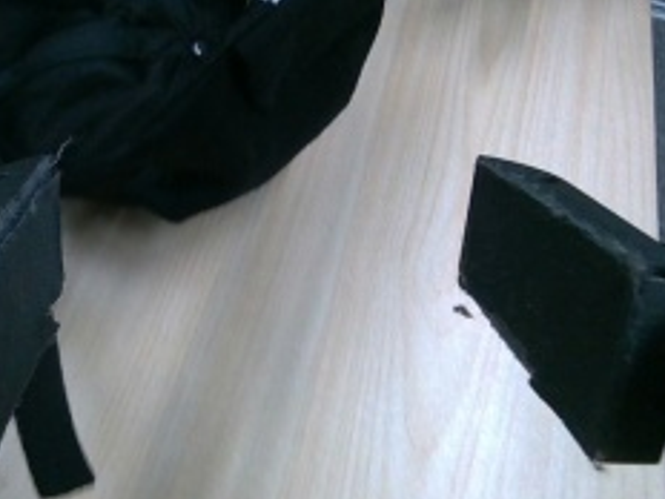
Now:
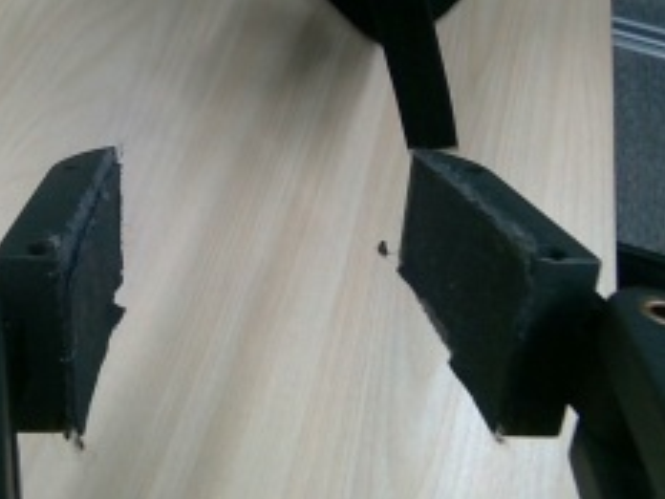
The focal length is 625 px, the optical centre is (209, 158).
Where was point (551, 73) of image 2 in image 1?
[579, 57]
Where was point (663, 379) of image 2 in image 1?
on the gripper
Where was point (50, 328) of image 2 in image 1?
on the gripper
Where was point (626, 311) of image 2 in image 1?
on the gripper
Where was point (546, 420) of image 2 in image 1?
on the gripper
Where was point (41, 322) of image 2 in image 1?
on the gripper
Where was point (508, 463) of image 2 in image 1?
out of view
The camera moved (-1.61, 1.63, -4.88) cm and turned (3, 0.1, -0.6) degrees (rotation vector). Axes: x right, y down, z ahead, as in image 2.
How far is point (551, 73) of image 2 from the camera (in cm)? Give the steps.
Same point in image 1: (579, 57)
Lens distortion: small
Without the rotation = (579, 57) rotated by (-3, -0.1, 0.6) degrees = (576, 94)
Parallax in x = 576 - 551 = 25 px
Pixels from centre = 576 - 209 = 367 px
Depth = (focal length * move right - pixels from centre * move ahead) / parallax = (625 * (-1.61) - 367 * (-4.88)) / 25 = (-1006.25 - (-1790.96)) / 25 = 784.71 / 25 = 31.4 cm
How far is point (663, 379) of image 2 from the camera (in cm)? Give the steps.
Same point in image 1: it moves with the camera, so can't triangulate
Depth ~ 5.7 cm
